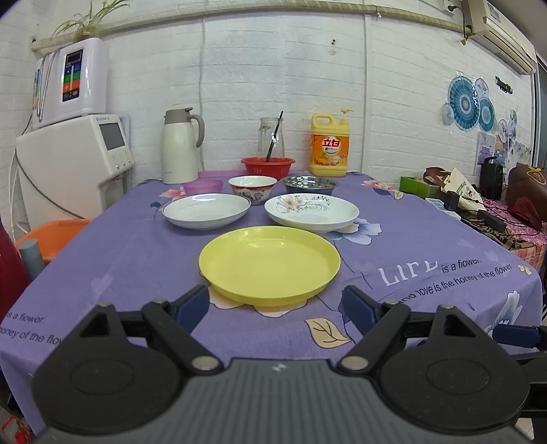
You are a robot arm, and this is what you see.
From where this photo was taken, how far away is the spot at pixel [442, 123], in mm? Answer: Approximately 1030 mm.
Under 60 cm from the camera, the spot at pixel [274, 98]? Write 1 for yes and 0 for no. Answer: 0
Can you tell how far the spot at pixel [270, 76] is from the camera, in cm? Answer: About 83.4 cm.
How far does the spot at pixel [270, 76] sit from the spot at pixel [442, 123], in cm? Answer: They're about 88.3 cm apart.
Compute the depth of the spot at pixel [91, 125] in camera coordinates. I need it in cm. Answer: About 56.0 cm from the camera.
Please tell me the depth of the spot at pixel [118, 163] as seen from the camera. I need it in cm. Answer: Close to 69.4 cm.
